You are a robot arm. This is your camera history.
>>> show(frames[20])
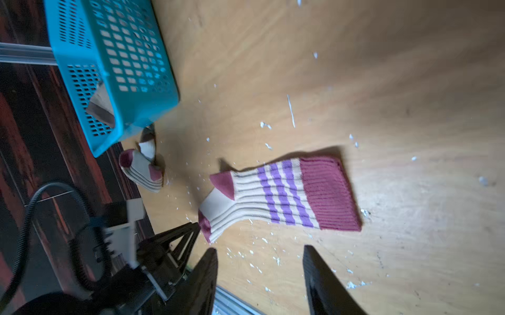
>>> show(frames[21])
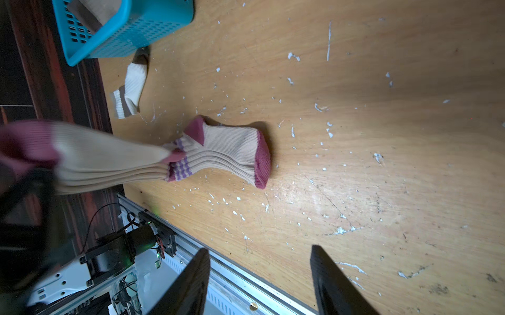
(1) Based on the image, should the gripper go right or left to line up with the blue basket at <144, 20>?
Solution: left
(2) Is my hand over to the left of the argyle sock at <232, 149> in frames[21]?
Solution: no
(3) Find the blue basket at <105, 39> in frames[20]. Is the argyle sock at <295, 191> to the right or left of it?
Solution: right
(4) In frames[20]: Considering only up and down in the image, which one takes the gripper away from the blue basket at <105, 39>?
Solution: down
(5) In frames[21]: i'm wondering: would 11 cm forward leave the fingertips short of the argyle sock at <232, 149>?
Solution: yes
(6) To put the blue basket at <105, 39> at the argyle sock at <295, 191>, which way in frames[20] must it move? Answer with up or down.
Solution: down
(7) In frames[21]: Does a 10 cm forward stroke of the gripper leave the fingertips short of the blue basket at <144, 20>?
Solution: yes
